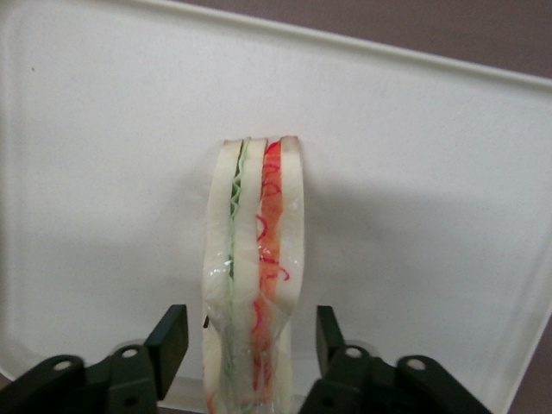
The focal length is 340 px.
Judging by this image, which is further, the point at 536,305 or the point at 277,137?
the point at 536,305

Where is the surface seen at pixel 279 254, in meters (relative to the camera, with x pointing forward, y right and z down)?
(0.155, 0.001, 0.020)

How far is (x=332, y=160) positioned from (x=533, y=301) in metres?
0.18

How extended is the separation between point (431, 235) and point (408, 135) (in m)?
0.07

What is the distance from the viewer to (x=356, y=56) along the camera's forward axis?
0.19 metres

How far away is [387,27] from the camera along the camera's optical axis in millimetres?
191

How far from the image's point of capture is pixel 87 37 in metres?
0.19

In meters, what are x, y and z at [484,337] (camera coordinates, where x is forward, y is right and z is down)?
(0.242, 0.150, 0.092)

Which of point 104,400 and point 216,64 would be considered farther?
point 216,64

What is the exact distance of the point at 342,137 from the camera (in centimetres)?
20.6

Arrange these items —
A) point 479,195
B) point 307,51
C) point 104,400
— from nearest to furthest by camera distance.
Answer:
point 104,400
point 307,51
point 479,195

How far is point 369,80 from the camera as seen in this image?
0.649 ft

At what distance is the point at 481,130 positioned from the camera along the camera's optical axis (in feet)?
0.67

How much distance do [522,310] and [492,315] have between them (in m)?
0.02

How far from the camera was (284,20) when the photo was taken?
19.1cm

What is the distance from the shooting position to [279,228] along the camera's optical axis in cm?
15.8

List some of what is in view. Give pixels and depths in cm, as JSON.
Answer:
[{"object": "tray", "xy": [103, 172], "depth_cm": 21.2}, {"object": "sandwich", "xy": [255, 276], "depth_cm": 15.3}]

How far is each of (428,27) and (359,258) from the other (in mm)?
145
